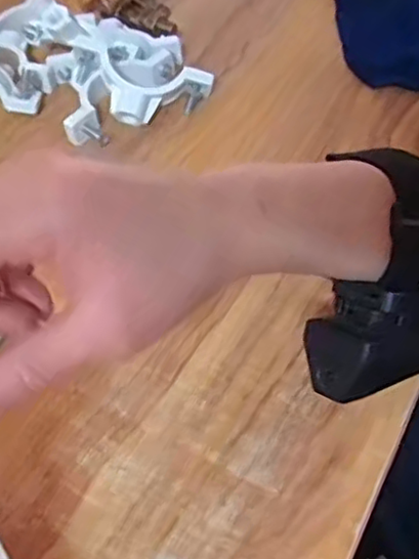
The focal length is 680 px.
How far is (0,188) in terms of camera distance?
19.9cm

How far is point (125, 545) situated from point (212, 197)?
14.9 cm

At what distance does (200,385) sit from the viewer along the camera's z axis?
12.55 inches

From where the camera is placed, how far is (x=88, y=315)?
0.202 meters

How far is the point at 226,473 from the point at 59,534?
0.073m

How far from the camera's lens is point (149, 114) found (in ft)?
1.375

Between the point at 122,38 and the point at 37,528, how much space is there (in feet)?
1.037

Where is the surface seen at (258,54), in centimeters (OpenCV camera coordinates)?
(3.3, -15.3, 45.5)

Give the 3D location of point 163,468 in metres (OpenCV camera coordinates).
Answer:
(-0.020, 0.081, 0.298)

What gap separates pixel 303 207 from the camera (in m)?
0.247

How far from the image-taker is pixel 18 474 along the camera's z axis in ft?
0.987

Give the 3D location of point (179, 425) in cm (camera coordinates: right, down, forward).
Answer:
(-1.3, 6.5, 30.8)

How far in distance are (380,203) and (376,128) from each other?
172 mm

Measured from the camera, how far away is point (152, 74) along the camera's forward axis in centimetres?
43.7

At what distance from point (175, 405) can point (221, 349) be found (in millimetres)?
36

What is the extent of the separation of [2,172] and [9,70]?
0.269m

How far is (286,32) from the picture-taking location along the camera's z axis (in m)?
0.460

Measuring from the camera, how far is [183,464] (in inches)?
11.73
